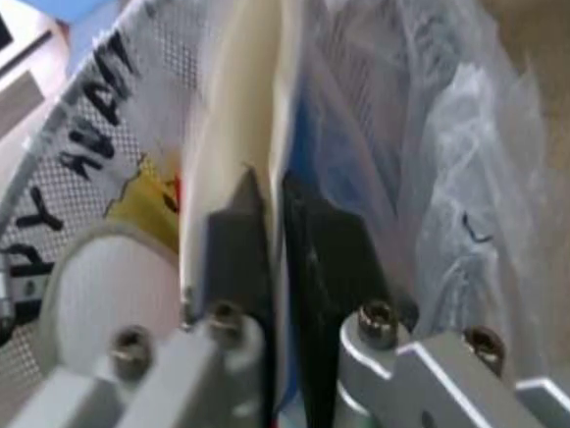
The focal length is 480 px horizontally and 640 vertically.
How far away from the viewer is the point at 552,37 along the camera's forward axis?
75.2 cm

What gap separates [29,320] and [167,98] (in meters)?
0.10

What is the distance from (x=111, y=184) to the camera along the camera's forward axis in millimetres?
241

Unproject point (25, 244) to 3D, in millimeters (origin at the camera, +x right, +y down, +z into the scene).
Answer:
(-126, 11, 217)

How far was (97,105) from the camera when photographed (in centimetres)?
22.6

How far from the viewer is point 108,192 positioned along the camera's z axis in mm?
241

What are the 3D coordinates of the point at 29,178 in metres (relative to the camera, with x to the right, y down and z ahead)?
(-0.124, -0.013, 0.217)

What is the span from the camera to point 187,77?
231 mm

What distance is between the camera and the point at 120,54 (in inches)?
8.73

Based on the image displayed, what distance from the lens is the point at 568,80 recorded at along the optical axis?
673 millimetres

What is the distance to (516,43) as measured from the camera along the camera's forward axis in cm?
79.4

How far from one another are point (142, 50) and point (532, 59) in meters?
0.69

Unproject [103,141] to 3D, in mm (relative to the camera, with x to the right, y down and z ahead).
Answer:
(-94, -28, 234)

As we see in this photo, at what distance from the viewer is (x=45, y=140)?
21.9cm
